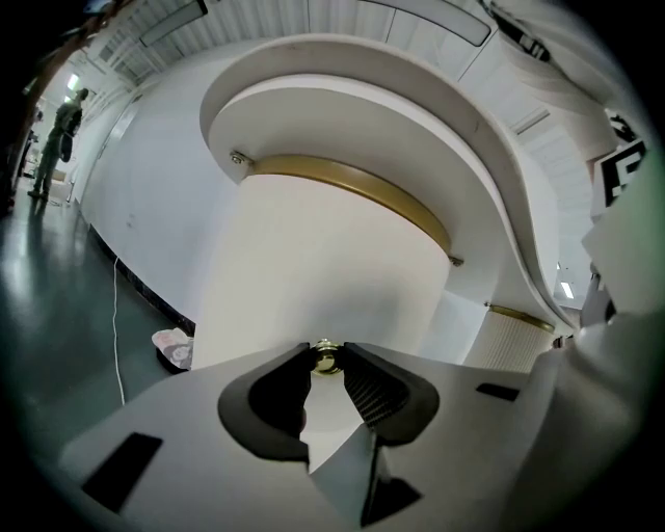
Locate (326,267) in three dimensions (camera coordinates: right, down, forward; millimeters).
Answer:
(-2, 1, 98)

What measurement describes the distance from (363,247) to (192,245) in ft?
2.937

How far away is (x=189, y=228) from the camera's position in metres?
0.636

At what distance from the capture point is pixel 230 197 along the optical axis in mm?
638

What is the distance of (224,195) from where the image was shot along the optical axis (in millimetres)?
637

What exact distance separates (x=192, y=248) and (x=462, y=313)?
4.757 feet

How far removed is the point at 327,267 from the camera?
9.8 centimetres

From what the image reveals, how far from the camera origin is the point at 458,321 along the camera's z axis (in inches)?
27.26

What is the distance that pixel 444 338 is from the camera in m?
0.689

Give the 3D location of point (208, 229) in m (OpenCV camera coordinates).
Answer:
(-0.591, -0.181, 0.638)

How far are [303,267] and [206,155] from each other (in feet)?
3.477

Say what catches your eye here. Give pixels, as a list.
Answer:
- small brass knob (327,361)

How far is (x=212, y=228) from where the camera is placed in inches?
25.15

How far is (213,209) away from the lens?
0.637 meters

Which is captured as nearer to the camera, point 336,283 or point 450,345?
point 336,283
